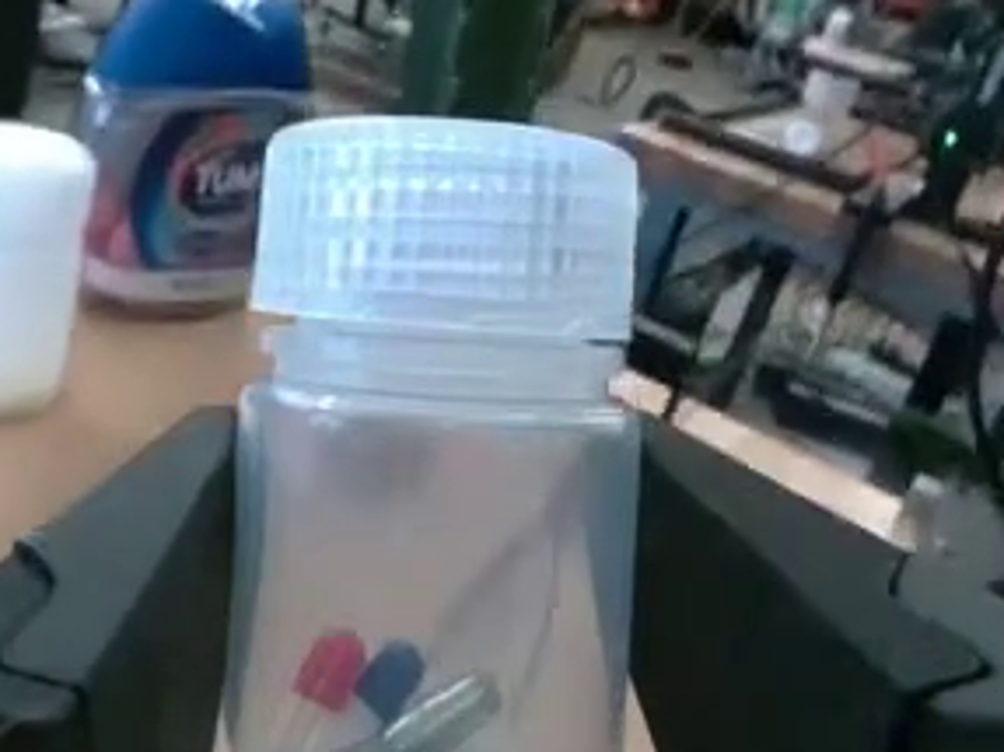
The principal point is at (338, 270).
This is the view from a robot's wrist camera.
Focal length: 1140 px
Determine the 3D coordinates of the small white bottle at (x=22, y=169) in the camera frame, defined as x right, y up, z forward, and express them in centimeters.
=> [-6.7, 2.1, 24.1]
